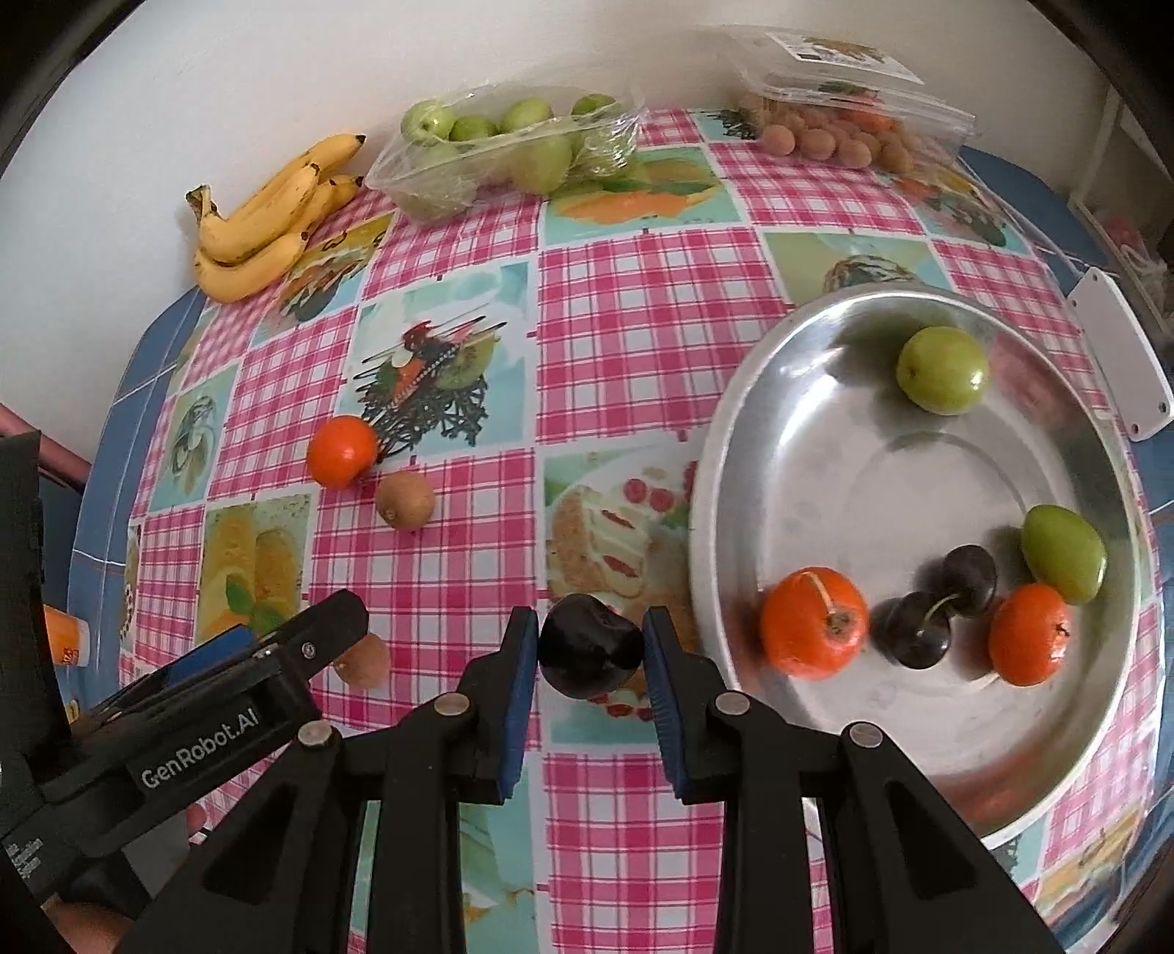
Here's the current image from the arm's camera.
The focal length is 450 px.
**Should a gripper that must stay clear of the orange at <813, 624> avoid moving right from the dark plum at <588, 650>, as seen by the camera?**
yes

**If a printed copy of the photo were rotated by 180 degrees once, where would the steel bowl at <821, 465> be, left or right?**
left

**To shove the orange at <813, 624> toward the middle of the image, which side of it do you press on, left or right?**
right

